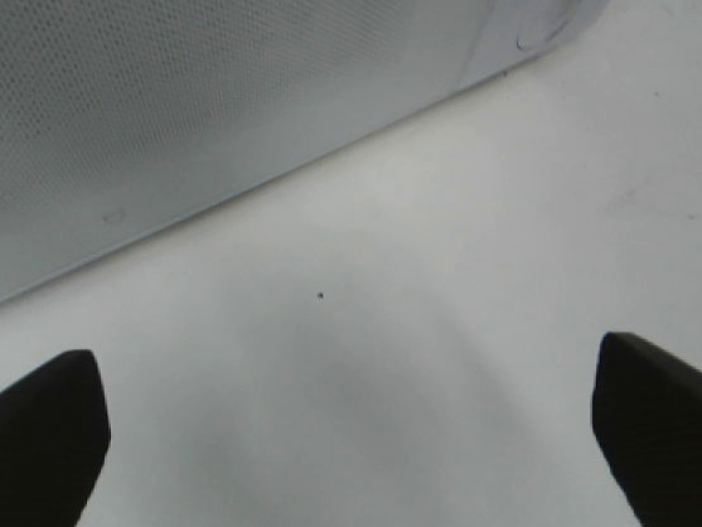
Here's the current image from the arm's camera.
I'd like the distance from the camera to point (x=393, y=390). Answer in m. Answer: 0.268 m
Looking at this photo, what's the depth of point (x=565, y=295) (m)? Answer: 0.291 m
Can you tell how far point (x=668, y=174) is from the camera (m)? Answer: 0.321 m
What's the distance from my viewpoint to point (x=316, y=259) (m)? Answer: 0.287 m
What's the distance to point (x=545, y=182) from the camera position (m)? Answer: 0.313 m
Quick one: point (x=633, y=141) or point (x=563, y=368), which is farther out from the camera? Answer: point (x=633, y=141)
